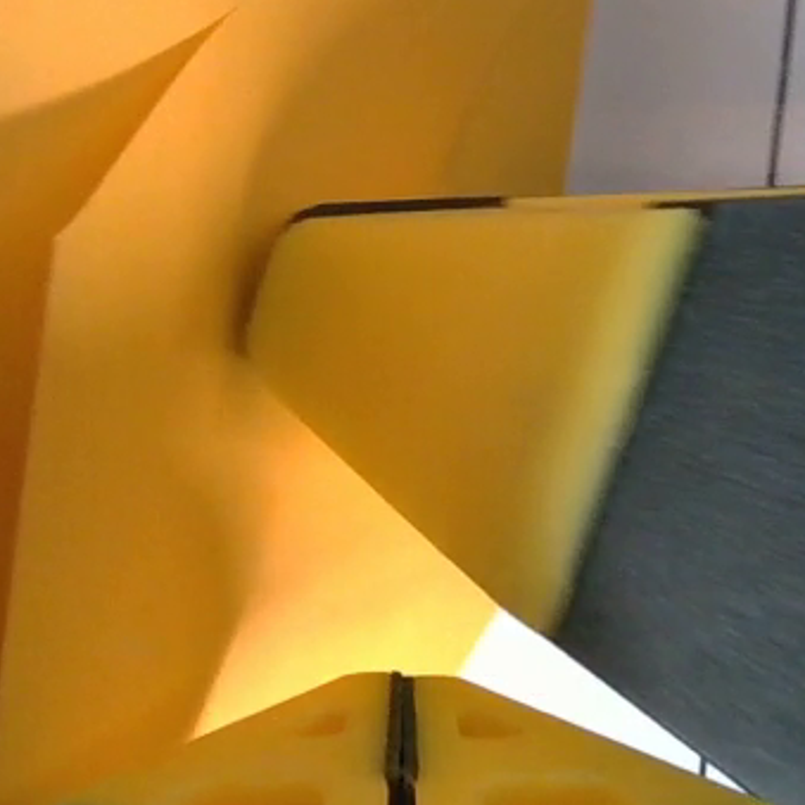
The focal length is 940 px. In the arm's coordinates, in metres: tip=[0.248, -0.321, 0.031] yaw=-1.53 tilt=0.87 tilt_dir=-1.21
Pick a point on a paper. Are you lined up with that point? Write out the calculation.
Paper: at (110, 395)
Going straight down, the gripper lands at: (271, 651)
Gap right in the image ~ -0.020 m
Gap up in the image ~ 0.034 m
Image right, in the arm's axes = (cos(yaw), sin(yaw)) = (cos(-1.53), sin(-1.53)) = (0.041, -0.999)
Image up, in the arm's axes = (-sin(yaw), cos(yaw)) = (0.999, 0.041)
Move = gap right * image right + gap up * image up = -0.020 * (0.041, -0.999) + 0.034 * (0.999, 0.041) = (0.033, 0.021) m
New position = tip + move = (0.248, -0.321) + (0.033, 0.021) = (0.281, -0.300) m
Length of the move = sqrt(0.033**2 + 0.021**2) = 0.039 m
Lined up (within 0.02 m)? 0.039 >= 0.02, so no
